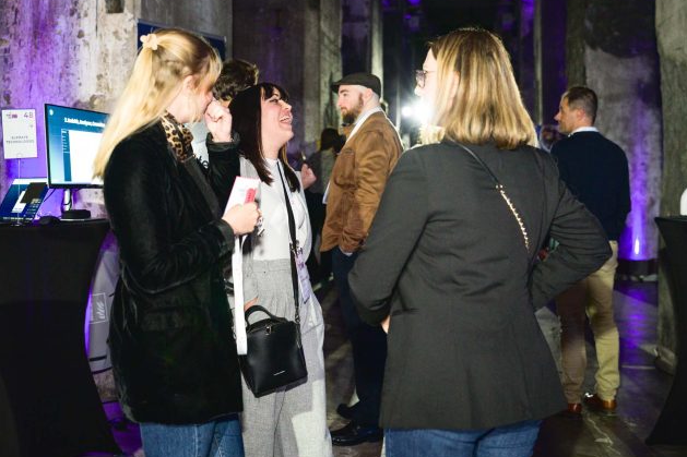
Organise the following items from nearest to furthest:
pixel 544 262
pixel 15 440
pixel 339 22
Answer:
pixel 544 262
pixel 15 440
pixel 339 22

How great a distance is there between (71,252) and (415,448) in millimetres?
2150

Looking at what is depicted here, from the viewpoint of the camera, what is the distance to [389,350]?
5.13 ft

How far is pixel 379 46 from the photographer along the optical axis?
17291mm

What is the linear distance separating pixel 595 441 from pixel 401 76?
22.3m

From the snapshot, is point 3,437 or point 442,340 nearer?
point 442,340

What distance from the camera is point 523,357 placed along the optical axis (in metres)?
1.52

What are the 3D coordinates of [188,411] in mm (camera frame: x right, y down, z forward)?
(-362, 427, 1749)

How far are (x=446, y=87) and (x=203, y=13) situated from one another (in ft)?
12.9

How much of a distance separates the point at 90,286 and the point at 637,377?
11.8 ft

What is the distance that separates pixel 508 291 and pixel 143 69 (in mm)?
1027

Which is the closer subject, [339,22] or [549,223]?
[549,223]

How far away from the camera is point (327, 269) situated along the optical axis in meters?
9.31

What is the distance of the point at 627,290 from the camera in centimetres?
887

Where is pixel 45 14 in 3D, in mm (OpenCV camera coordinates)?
(-1733, -1244, 4285)

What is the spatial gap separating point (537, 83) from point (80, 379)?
13.3 m

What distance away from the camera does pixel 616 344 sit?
14.4 feet

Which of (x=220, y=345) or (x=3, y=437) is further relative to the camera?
(x=3, y=437)

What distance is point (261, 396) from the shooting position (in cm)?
220

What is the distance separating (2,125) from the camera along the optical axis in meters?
3.96

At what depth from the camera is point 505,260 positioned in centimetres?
153

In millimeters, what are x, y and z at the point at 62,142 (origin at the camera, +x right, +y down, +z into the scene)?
(-1315, -404, 3471)

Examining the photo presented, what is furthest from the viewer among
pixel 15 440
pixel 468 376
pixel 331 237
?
pixel 331 237
